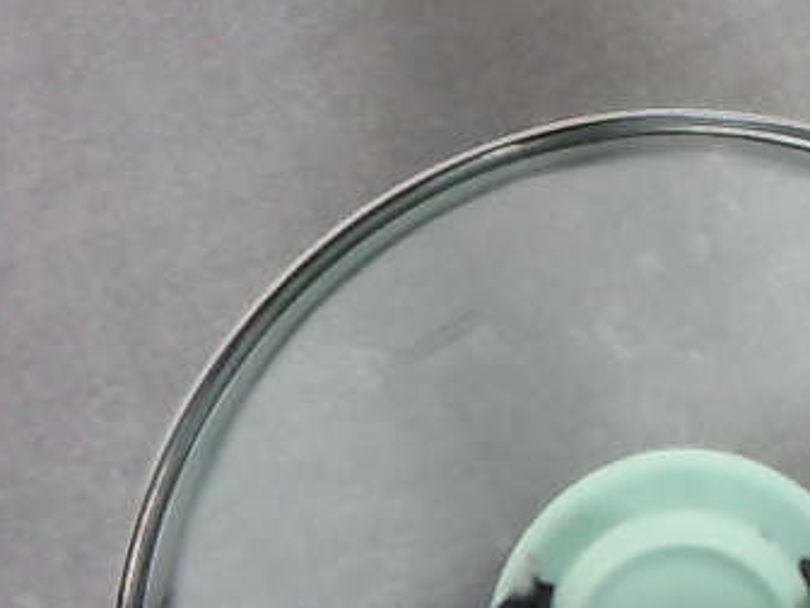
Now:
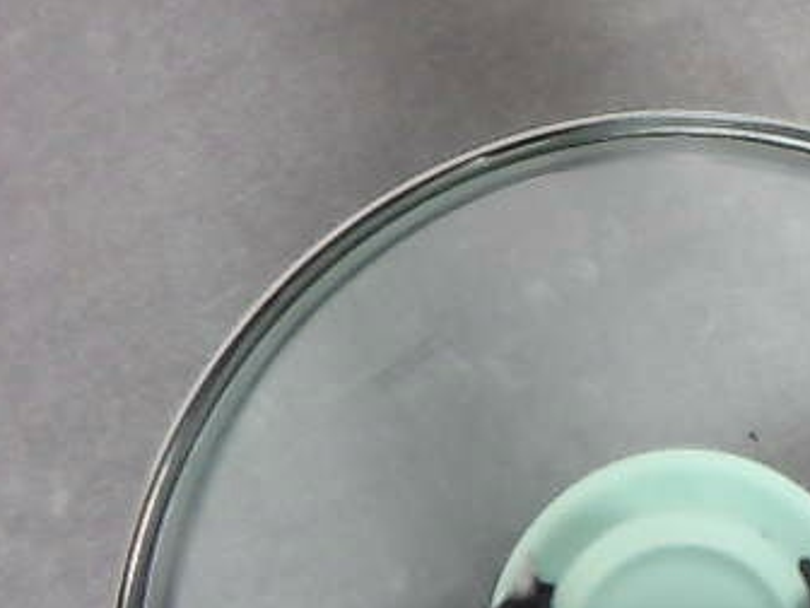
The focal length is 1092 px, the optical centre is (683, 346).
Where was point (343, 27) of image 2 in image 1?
out of view
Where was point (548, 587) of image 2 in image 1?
on the gripper
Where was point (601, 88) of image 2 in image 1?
[718, 62]
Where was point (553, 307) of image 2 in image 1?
[664, 279]
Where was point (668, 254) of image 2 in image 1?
[781, 231]
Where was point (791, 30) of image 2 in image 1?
out of view
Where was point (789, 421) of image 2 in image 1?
out of view
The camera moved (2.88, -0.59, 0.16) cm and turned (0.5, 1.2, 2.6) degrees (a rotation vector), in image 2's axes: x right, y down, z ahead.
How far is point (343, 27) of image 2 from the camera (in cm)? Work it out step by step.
Match in image 1: out of view, so can't triangulate
Estimated depth ~ 39.7 cm
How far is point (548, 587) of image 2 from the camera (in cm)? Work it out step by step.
Match in image 1: it moves with the camera, so can't triangulate
Estimated depth ~ 11.5 cm
